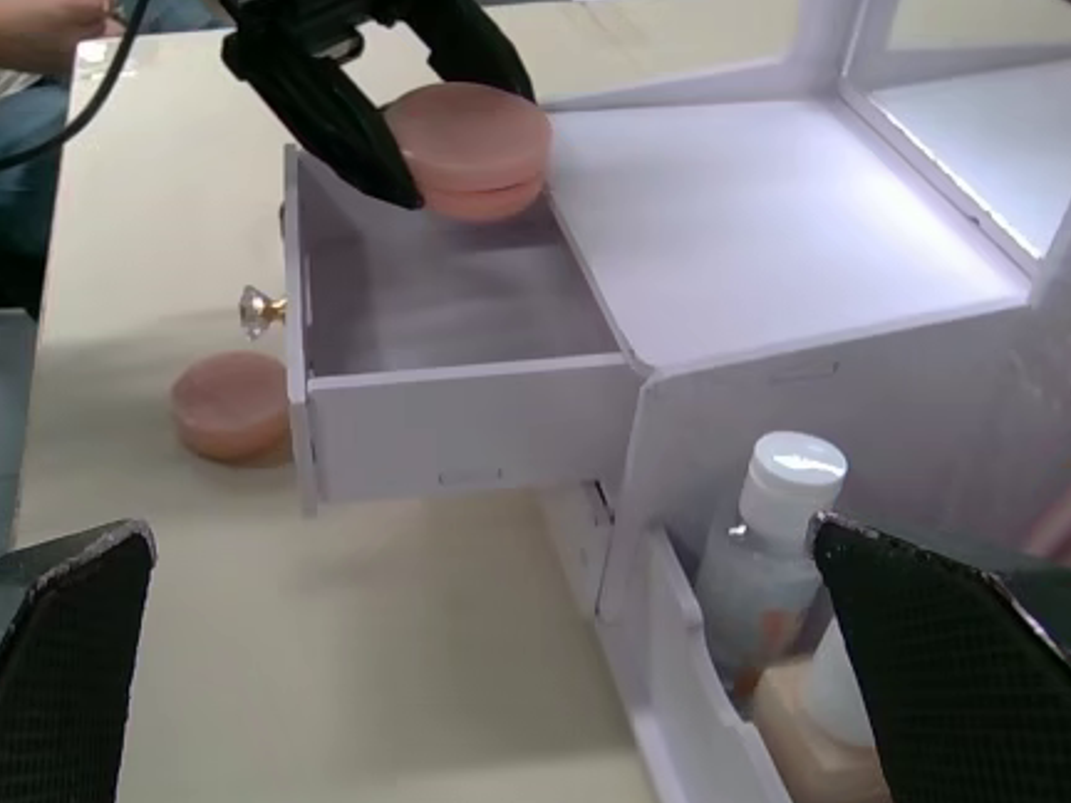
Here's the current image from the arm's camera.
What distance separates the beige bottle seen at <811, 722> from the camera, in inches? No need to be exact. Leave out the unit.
9

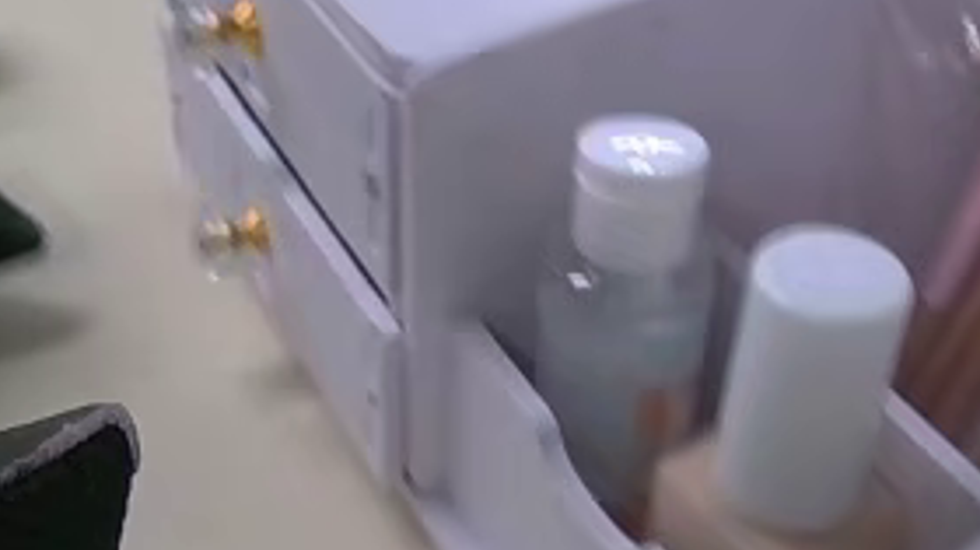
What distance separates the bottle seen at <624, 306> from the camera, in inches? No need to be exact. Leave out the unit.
10

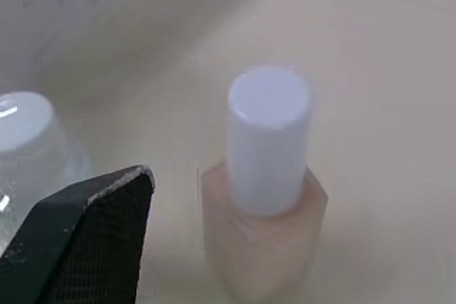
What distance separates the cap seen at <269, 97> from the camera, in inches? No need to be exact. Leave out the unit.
6

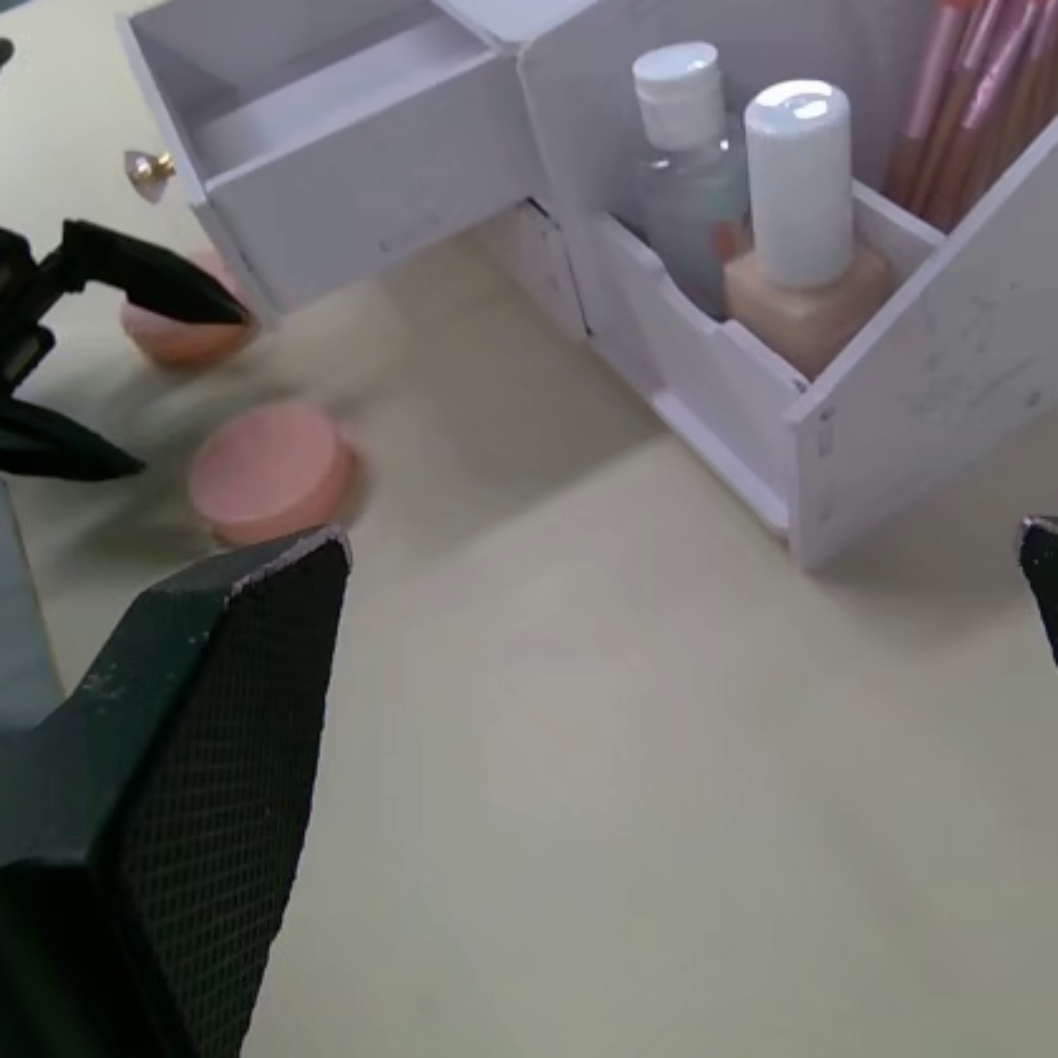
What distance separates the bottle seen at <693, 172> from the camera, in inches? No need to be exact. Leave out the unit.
11

